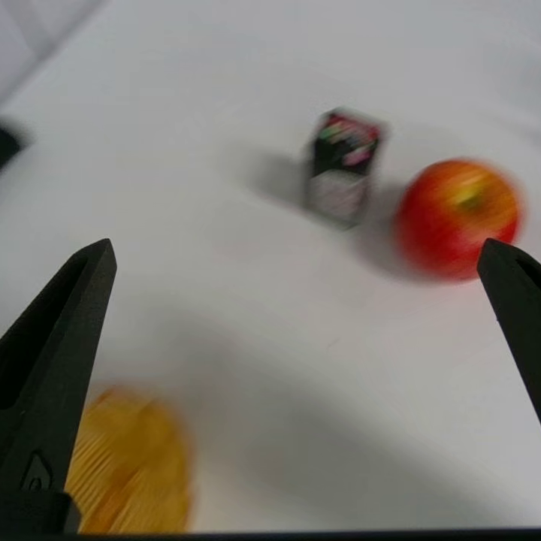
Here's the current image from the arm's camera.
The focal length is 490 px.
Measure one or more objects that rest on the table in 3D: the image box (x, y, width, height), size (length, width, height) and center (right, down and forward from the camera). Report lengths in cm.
red apple: [394, 159, 127, 121], [7.2, 6.5, 6.7], [12.1, -2.6, 33.1] cm

